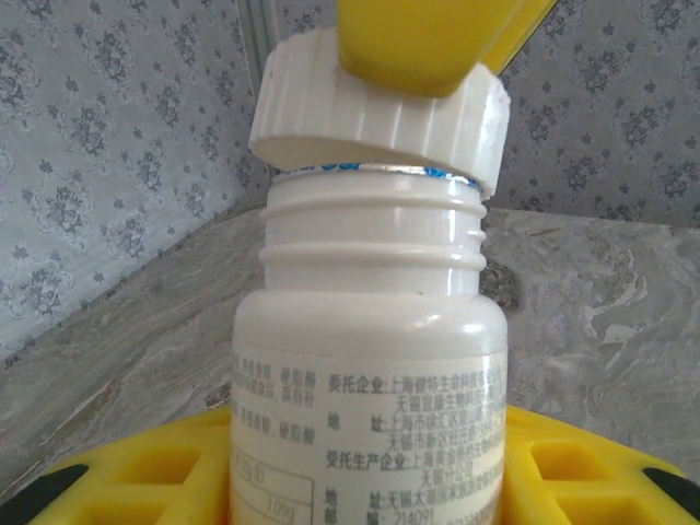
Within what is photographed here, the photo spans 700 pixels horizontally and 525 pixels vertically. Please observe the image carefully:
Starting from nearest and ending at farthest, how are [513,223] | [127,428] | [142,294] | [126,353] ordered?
[127,428]
[126,353]
[142,294]
[513,223]

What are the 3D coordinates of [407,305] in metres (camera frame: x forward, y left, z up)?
(0.053, -0.006, -0.005)

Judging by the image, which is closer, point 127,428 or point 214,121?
point 127,428

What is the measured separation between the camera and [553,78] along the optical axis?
0.545 m

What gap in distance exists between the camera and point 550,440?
6.8cm

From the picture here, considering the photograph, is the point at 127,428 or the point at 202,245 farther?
the point at 202,245

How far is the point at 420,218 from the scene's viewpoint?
0.181 feet

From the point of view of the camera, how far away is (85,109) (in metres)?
0.446

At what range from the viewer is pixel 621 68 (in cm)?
51.3

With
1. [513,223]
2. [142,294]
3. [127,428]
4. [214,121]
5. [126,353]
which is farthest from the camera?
[214,121]

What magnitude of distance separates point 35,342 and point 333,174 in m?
0.487

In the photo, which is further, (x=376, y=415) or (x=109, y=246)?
(x=109, y=246)

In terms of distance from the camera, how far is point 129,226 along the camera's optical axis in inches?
20.17

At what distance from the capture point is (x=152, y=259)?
54.2 cm

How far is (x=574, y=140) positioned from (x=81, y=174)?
0.601 m

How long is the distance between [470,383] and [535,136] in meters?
0.612

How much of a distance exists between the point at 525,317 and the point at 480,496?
1.197 ft

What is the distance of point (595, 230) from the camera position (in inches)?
20.30

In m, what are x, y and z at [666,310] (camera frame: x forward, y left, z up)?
(0.386, -0.283, -0.043)

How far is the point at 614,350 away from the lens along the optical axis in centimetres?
34.9

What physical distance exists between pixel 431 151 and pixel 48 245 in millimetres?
491

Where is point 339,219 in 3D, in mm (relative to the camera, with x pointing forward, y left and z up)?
(54, 2, 6)

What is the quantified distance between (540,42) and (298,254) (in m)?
0.598
